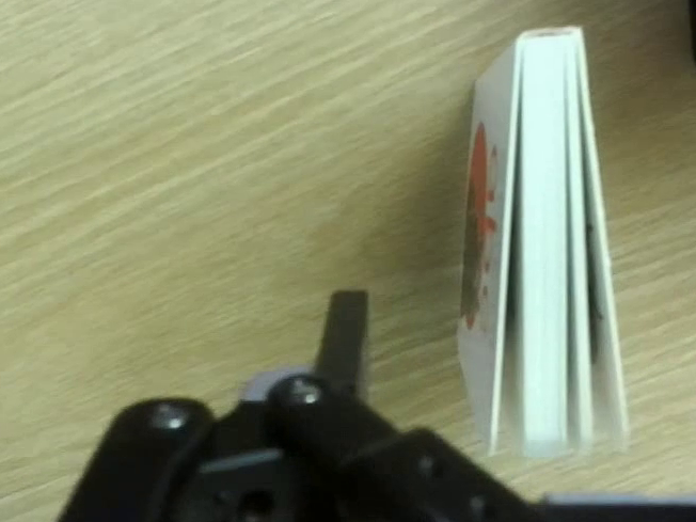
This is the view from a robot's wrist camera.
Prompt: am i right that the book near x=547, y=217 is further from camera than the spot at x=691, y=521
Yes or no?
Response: Yes.

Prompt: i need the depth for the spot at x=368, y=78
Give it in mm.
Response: About 254 mm.

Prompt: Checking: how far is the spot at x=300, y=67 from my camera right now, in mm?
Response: About 256 mm.

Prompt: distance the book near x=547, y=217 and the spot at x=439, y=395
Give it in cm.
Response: About 12.1 cm.

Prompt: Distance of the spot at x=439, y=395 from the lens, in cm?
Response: About 26.6 cm.

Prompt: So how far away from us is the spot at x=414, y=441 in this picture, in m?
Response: About 0.098 m.

